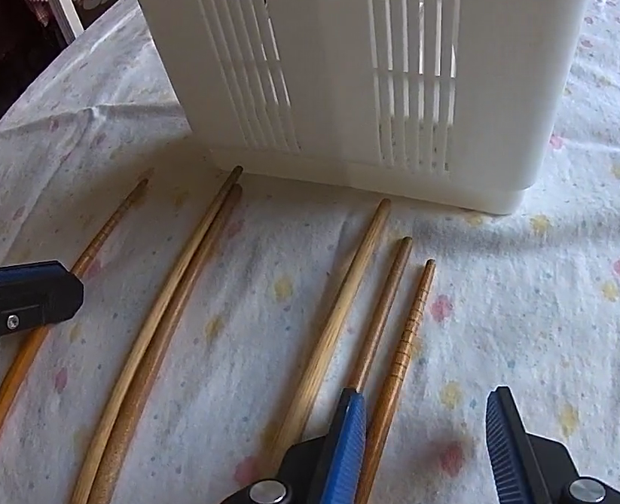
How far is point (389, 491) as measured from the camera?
0.116 m

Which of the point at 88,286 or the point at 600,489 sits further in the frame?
the point at 88,286

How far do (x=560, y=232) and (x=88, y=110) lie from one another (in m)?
0.274

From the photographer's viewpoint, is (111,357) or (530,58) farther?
(111,357)

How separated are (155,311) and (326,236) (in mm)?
68

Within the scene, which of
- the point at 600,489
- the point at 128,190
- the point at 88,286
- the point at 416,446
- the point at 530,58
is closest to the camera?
the point at 600,489

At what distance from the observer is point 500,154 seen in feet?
0.438

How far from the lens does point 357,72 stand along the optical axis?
5.07 inches

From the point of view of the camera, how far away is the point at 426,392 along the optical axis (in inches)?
5.12

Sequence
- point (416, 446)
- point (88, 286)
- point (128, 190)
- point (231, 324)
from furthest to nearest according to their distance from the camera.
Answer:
point (128, 190), point (88, 286), point (231, 324), point (416, 446)

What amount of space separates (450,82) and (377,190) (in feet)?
0.197

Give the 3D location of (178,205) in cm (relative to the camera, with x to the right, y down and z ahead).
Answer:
(-5.7, -2.0, 19.4)

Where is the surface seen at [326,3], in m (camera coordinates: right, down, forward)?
(0.001, -0.066, 0.112)

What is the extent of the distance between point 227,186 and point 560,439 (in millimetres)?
153

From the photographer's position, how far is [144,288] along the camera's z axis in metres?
0.173

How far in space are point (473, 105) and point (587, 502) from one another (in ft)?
0.347

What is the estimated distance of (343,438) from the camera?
97mm

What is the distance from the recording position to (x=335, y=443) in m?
0.094

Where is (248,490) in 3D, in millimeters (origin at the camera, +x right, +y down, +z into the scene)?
(-14, 44, 79)

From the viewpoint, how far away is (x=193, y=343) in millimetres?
155

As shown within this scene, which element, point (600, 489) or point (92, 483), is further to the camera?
point (92, 483)

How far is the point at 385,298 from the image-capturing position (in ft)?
0.486

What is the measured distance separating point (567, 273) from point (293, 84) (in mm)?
112
